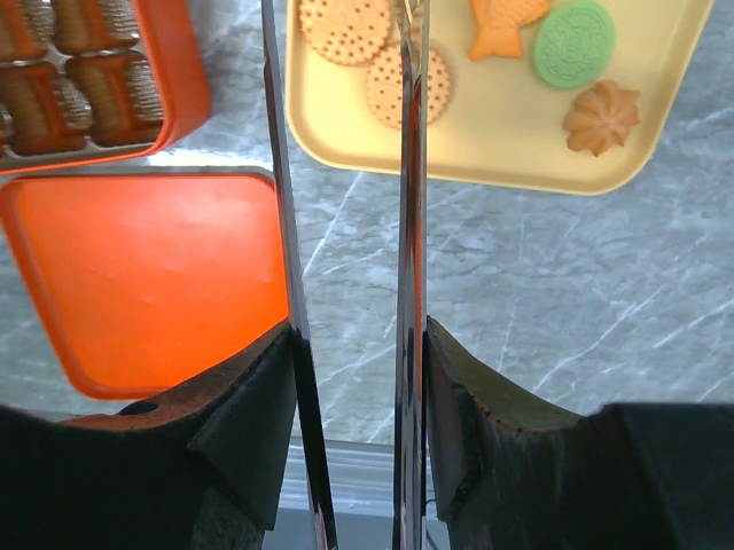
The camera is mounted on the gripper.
Prompt: Would shifting the fish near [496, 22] a little to the right in the picture bring it closer to the orange cookie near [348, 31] there?
A) yes
B) no
Response: B)

Prompt: From the camera's view, would pushing the orange cookie on its left side make it slide toward the fish?
A) yes
B) no
Response: A)

